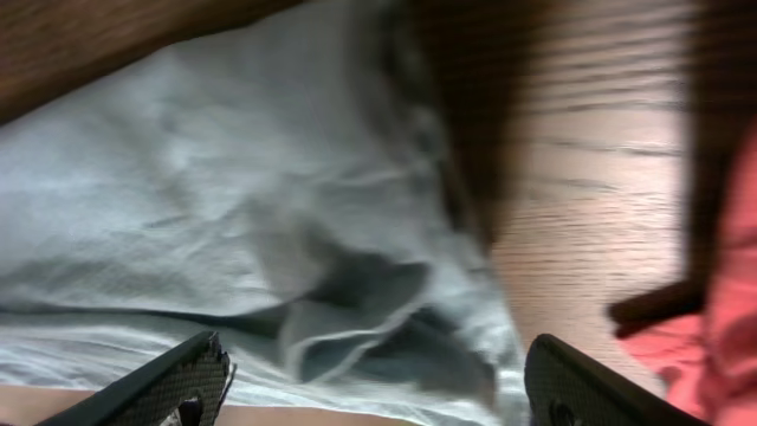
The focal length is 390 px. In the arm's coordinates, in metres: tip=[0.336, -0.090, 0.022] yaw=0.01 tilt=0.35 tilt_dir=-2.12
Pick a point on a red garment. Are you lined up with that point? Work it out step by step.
Red garment: at (698, 348)
Where the gripper would land: (394, 258)
Gap right in the image ≈ 0.086 m
Gap up in the image ≈ -0.008 m
Image right, in the arm's axes = (cos(yaw), sin(yaw)) = (cos(0.01), sin(0.01)) = (1.000, 0.010)
Image up, in the arm's axes = (-sin(yaw), cos(yaw)) = (-0.010, 1.000)
Move = gap right × image right + gap up × image up = 0.086 × (1.000, 0.010) + (-0.008) × (-0.010, 1.000) = (0.086, -0.007) m
New position = tip + move = (0.336, -0.090) + (0.086, -0.007) = (0.422, -0.097) m
Distance to move = √(0.086² + (-0.007)²) = 0.086 m
Lined up (within 0.02 m)? 0.086 ≥ 0.02, so no
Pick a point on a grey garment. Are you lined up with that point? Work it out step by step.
Grey garment: at (221, 206)
Where the gripper would land: (394, 258)
Gap right in the image ≈ -0.055 m
Gap up in the image ≈ 0.012 m
Image right, in the arm's axes = (cos(yaw), sin(yaw)) = (cos(0.01), sin(0.01)) = (1.000, 0.010)
Image up, in the arm's axes = (-sin(yaw), cos(yaw)) = (-0.010, 1.000)
Move = gap right × image right + gap up × image up = -0.055 × (1.000, 0.010) + 0.012 × (-0.010, 1.000) = (-0.055, 0.011) m
New position = tip + move = (0.336, -0.090) + (-0.055, 0.011) = (0.281, -0.079) m
Distance to move = √((-0.055)² + 0.011²) = 0.056 m
Lined up (within 0.02 m)? 0.056 ≥ 0.02, so no
